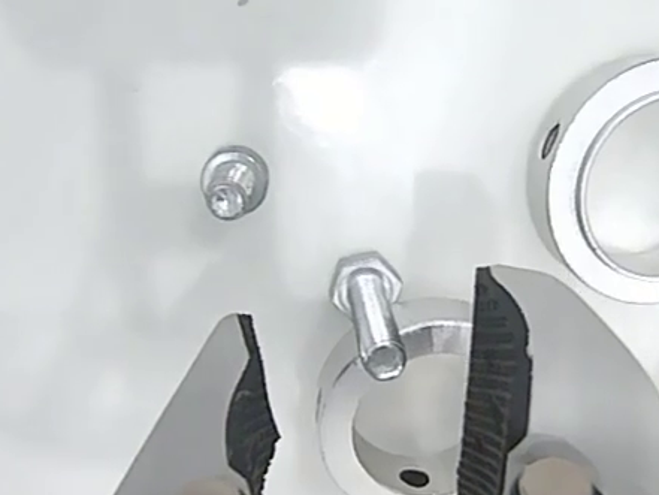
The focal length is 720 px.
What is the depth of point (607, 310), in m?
0.165
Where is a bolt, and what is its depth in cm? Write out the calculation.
Position in the image: (366, 284)
Edge pixels: (363, 251), (371, 375)
Size in pixels = sqrt((371 - 363)**2 + (375 - 251)**2) = 124 px
Physical size ~ 2.6 cm
Distance from the camera = focal length * physical size / size in pixels = 720 * 2.6 / 124 = 15.1 cm
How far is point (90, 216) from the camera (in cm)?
14.0
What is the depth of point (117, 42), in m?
0.129
